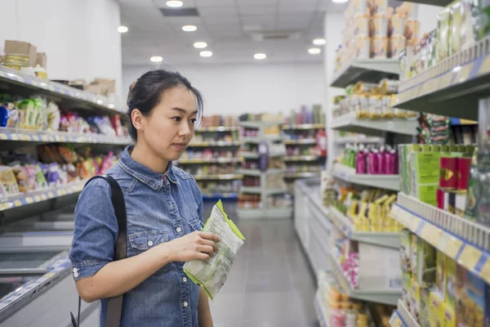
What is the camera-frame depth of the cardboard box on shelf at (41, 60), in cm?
350.2
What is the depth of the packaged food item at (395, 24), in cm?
333.8
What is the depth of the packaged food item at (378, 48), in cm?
327.9
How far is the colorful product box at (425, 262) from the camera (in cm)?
159.5
